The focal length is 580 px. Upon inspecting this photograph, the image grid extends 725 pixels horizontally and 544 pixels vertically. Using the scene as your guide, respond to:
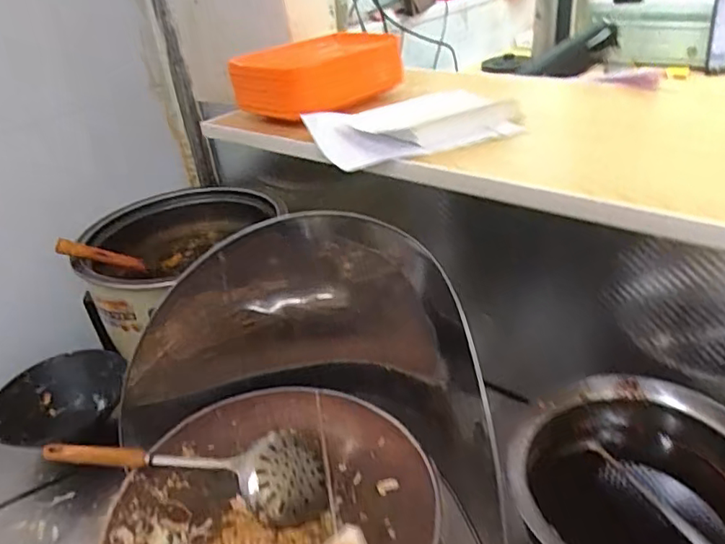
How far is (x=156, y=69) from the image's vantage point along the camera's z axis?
0.91 meters

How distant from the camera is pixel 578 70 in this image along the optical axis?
2.689ft

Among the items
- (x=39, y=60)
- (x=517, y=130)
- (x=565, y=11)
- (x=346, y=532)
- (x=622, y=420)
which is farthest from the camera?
(x=565, y=11)

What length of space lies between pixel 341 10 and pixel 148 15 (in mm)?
410

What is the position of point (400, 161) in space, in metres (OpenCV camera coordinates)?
(0.036, -0.105, 0.550)

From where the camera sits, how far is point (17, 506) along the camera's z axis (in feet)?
2.46

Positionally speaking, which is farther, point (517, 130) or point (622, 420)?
point (622, 420)

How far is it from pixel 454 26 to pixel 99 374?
1055 mm

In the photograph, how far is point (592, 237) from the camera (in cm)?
85.0

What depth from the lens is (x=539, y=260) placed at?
0.87 metres

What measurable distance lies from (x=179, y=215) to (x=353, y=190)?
29.8cm

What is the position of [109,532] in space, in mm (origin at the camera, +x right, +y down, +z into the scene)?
(-276, 283, 631)

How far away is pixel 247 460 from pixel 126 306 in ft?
0.90

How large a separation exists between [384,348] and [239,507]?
0.29m

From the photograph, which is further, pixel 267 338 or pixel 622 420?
pixel 267 338

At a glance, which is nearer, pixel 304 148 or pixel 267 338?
pixel 304 148

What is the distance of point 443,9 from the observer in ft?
4.15

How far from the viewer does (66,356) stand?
869 millimetres

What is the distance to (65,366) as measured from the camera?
34.23 inches

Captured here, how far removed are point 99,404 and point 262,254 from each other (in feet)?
1.14

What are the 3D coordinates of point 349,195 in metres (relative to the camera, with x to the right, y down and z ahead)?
(-0.022, -0.129, 0.984)

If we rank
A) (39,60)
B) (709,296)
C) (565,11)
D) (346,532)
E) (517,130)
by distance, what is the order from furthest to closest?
(565,11) → (39,60) → (709,296) → (517,130) → (346,532)

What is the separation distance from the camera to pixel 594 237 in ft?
2.78
